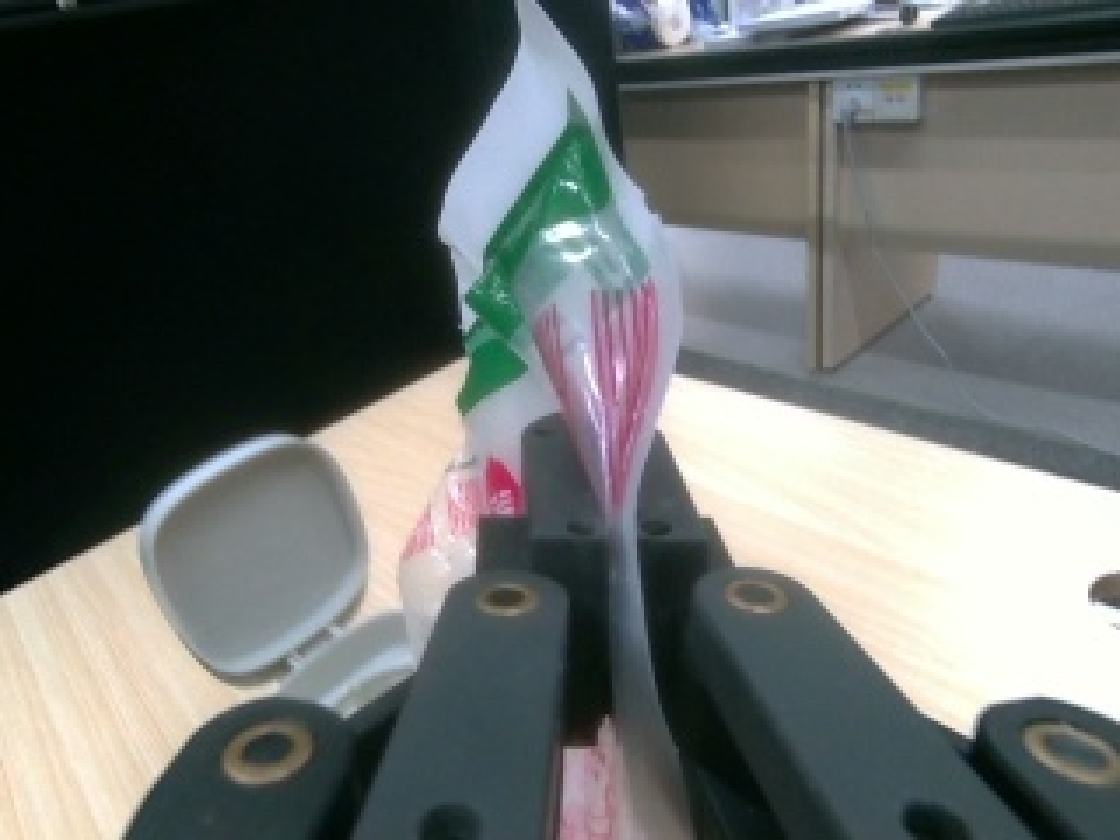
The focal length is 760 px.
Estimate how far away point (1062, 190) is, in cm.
141.5
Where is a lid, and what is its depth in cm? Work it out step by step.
Location: (253, 530)
Edge pixels: (164, 612), (348, 489)
Size in pixels = √((348 − 164)² + (612 − 489)²) = 221 px
Physical size ≈ 7.4 cm
Depth = focal length × physical size ÷ size in pixels = 760 × 7.4 ÷ 221 = 25.4 cm
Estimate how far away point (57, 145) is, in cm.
70.5
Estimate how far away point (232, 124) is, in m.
0.795
